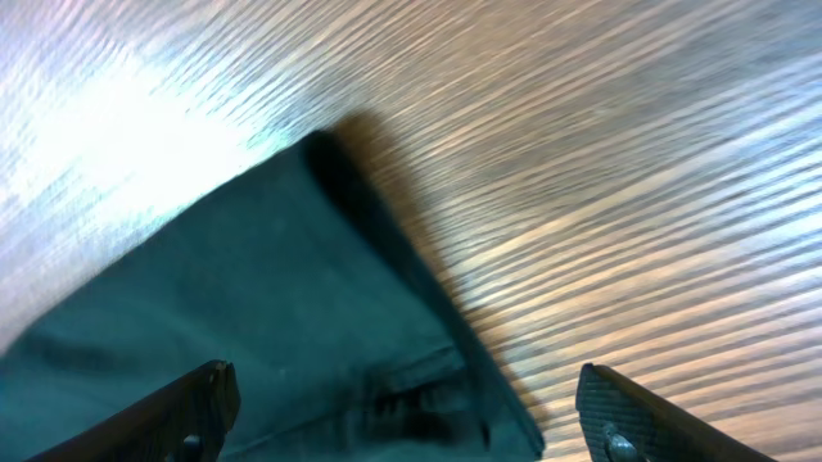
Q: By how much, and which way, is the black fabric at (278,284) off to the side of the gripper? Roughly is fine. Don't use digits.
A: Five centimetres to the left
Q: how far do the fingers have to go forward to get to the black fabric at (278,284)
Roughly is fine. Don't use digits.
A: Eight centimetres
